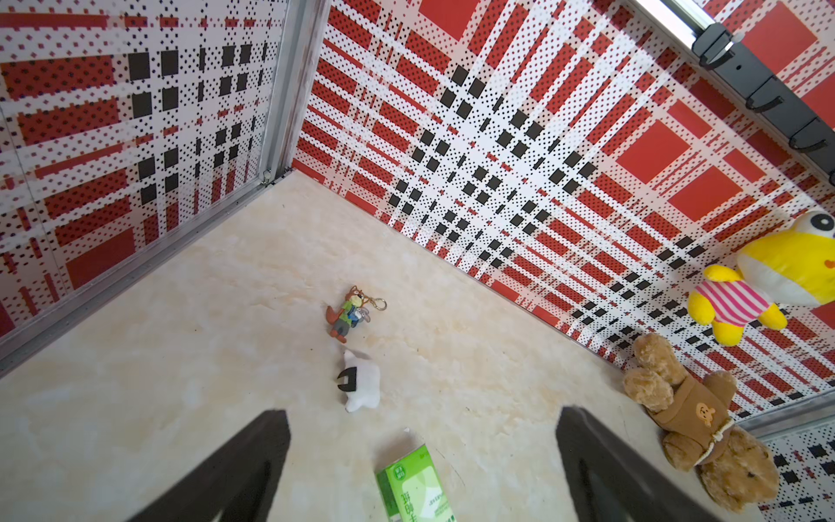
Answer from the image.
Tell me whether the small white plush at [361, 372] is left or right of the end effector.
left

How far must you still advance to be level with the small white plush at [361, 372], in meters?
0.178

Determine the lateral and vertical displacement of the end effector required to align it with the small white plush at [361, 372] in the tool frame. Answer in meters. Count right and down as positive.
(-0.067, 0.170)

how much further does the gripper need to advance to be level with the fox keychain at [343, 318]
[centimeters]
23.9

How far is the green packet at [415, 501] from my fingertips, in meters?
0.243

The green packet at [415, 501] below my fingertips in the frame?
yes

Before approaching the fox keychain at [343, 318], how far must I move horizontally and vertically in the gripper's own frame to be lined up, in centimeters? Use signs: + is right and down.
(-9.8, 14.6)

